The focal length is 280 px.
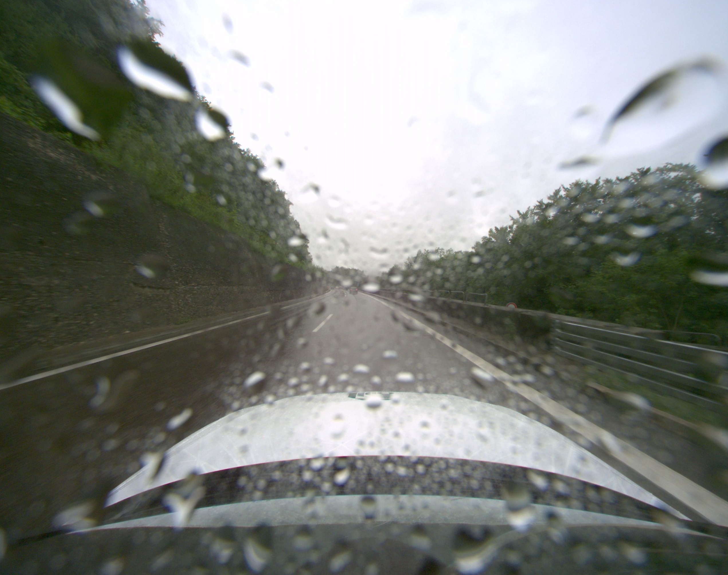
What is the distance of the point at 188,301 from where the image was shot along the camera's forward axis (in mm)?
11902

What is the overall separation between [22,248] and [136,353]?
11.3ft

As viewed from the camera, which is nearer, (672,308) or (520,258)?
(672,308)

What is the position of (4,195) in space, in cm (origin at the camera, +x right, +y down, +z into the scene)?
(-817, -206, 643)

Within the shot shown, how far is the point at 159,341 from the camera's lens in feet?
28.1

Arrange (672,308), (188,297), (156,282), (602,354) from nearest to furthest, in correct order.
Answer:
1. (602,354)
2. (156,282)
3. (188,297)
4. (672,308)

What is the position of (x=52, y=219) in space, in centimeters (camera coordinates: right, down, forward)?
(-808, -174, 732)

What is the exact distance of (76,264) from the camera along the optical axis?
756cm

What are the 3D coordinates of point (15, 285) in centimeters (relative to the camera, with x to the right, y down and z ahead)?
(-754, -4, 613)

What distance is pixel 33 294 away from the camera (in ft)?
21.1

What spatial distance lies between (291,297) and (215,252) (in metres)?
14.2

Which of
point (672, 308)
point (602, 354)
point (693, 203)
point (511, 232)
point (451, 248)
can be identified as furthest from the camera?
point (451, 248)

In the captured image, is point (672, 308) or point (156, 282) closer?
point (156, 282)

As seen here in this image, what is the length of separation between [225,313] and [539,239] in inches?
966

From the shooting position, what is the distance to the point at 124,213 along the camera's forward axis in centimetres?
976

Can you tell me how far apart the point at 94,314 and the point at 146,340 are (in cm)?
138

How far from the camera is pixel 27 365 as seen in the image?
540 centimetres

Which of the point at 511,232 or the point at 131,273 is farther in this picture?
the point at 511,232

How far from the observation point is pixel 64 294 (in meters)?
7.05

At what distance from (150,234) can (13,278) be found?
499 centimetres

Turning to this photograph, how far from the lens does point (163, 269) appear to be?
10.9 meters

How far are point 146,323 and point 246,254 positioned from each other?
37.6 feet

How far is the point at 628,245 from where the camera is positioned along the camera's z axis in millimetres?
18680
